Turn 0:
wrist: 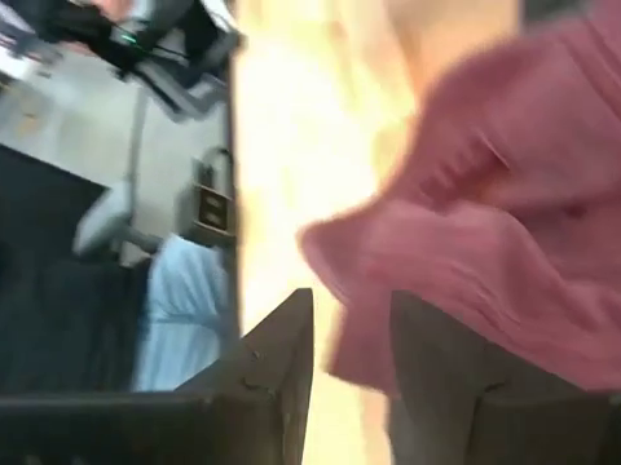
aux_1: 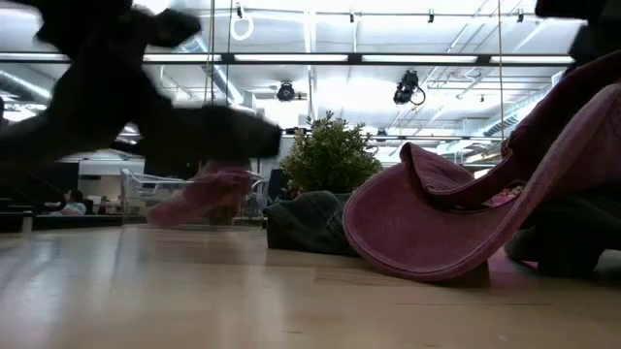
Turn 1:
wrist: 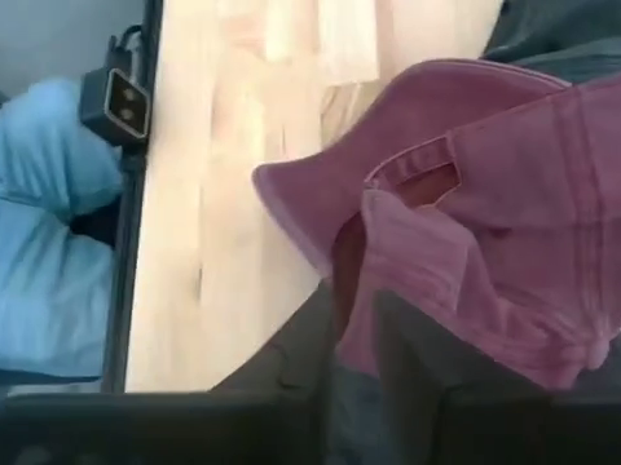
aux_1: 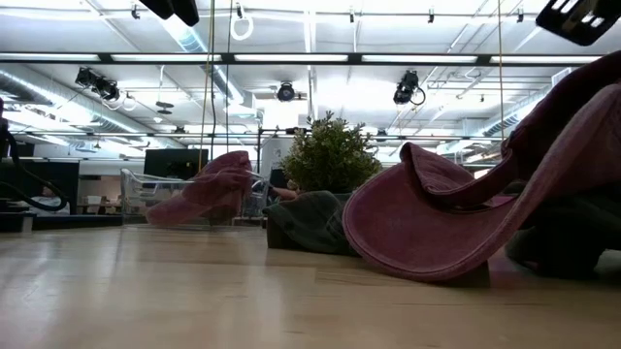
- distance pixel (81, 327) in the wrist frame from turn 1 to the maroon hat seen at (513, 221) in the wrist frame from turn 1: 56.7cm
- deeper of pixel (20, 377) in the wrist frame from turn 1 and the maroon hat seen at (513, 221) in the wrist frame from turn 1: pixel (20, 377) in the wrist frame from turn 1
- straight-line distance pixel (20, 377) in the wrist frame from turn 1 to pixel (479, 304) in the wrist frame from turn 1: 67.3cm
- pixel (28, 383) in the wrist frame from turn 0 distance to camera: 60.7cm
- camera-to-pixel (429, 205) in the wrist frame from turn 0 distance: 22.4cm
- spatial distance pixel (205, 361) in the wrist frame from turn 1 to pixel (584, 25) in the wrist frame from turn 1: 32.0cm
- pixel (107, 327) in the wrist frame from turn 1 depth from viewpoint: 32.0cm
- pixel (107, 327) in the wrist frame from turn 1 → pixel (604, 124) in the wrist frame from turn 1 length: 33.8cm
